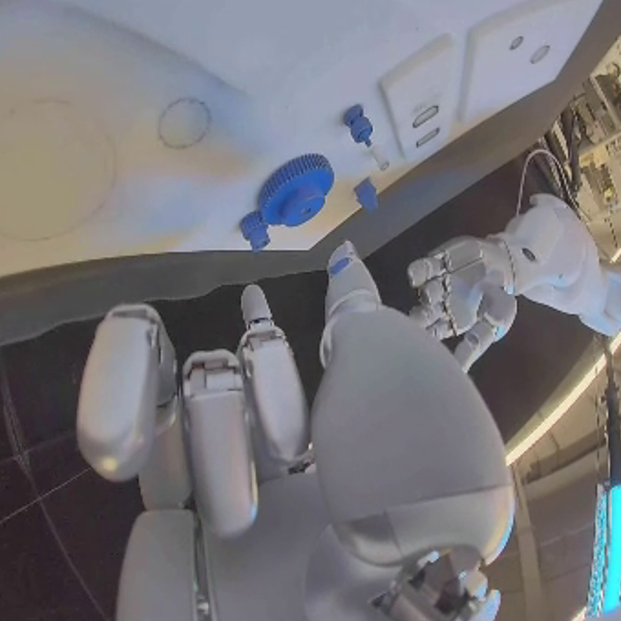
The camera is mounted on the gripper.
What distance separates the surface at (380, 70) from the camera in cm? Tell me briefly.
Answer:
Seen from the camera, the surface at (380, 70) lies at a depth of 11.0 centimetres.
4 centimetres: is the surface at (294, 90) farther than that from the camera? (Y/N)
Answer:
Y
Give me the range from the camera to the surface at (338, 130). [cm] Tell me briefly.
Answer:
The depth of the surface at (338, 130) is 14.7 centimetres.
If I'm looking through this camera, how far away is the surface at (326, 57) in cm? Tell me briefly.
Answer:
From the viewpoint of this photo, the surface at (326, 57) is 8.6 centimetres away.
